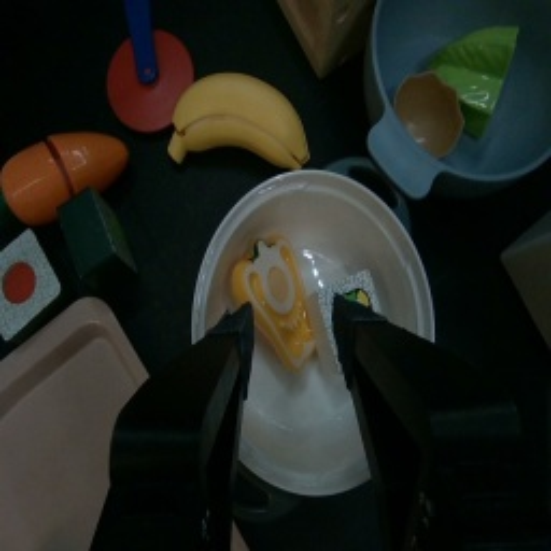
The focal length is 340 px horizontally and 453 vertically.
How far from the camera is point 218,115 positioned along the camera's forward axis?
8.68 inches

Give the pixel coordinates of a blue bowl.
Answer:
(442, 110)

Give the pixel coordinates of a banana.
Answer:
(237, 119)

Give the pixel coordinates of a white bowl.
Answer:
[323, 433]

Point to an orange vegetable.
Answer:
[65,175]
